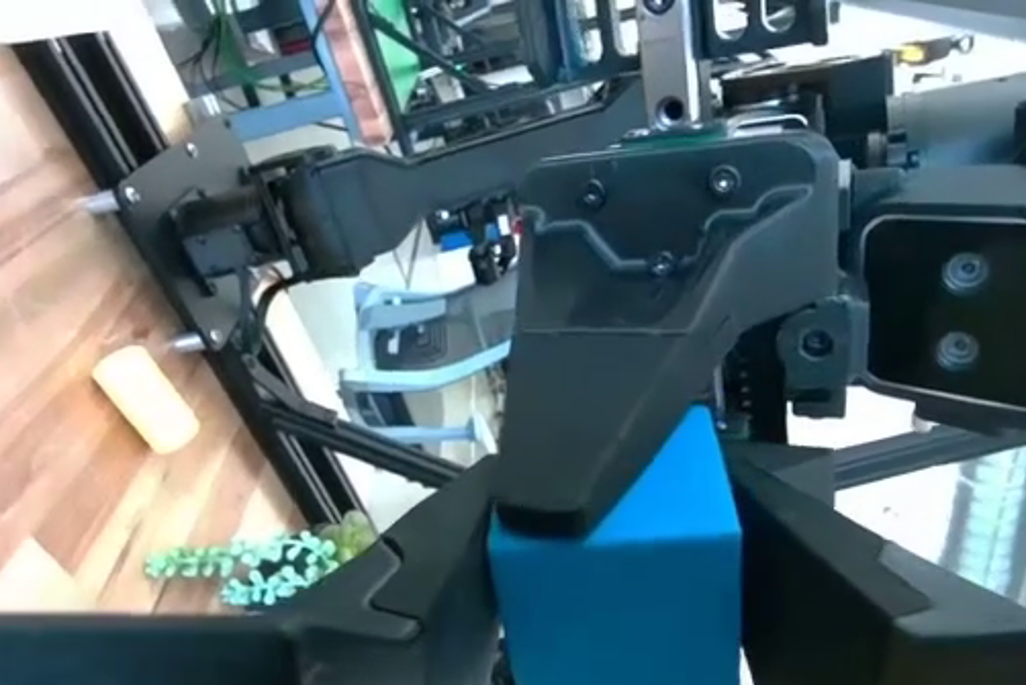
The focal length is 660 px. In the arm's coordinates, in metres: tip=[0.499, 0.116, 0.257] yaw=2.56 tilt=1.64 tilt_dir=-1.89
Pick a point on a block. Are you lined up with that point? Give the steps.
Block: at (616, 542)
Where the gripper would land, going straight down: left of the image
Gap right in the image ≈ -0.002 m
Gap up in the image ≈ -0.029 m
Image right, in the arm's axes = (cos(yaw), sin(yaw)) = (cos(2.56), sin(2.56)) = (-0.836, 0.549)
Image up, in the arm's axes = (-sin(yaw), cos(yaw)) = (-0.549, -0.836)
Move = gap right × image right + gap up × image up = -0.002 × (-0.836, 0.549) + (-0.029) × (-0.549, -0.836) = (0.018, 0.023) m
New position = tip + move = (0.499, 0.116) + (0.018, 0.023) = (0.517, 0.139) m
Length of the move = √(0.018² + 0.023²) = 0.029 m
Lined up (within 0.02 m)? 0.029 ≥ 0.02, so no
